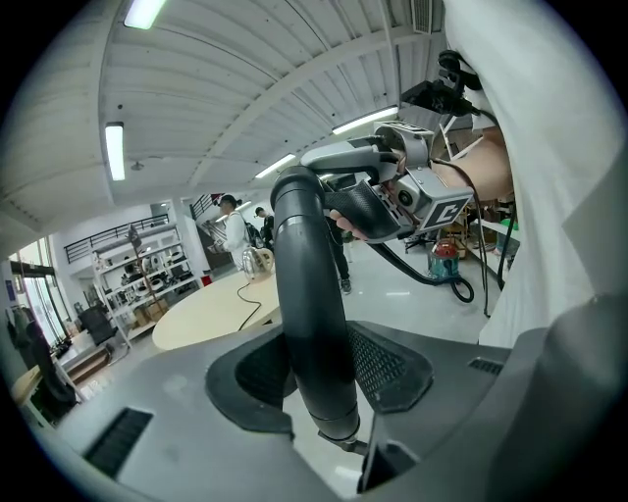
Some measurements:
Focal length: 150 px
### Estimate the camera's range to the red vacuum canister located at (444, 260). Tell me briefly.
Around 1.25 m.

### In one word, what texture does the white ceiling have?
Ribbed

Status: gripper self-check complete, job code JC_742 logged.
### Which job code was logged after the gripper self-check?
The job code logged was JC_742.

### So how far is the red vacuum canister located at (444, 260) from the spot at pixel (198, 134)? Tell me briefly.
Looks like 3.67 m.

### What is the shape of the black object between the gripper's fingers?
A long, rounded tube

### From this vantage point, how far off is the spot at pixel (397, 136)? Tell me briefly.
I'd say 0.14 m.

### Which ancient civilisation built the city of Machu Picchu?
Machu Picchu was built by the Inca.

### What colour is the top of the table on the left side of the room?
The table top is a pale cream colour.

